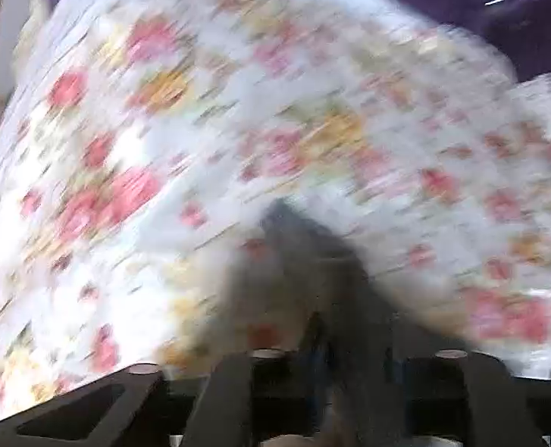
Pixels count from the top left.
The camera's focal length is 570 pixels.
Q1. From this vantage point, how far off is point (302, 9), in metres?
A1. around 0.314 metres

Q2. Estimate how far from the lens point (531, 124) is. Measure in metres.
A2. around 0.414 metres

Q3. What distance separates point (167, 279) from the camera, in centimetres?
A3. around 18.7 centimetres

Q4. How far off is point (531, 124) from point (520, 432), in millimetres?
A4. around 397 millimetres

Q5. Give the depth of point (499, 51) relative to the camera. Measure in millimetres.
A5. around 459 millimetres

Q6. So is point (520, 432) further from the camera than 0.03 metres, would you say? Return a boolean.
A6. true

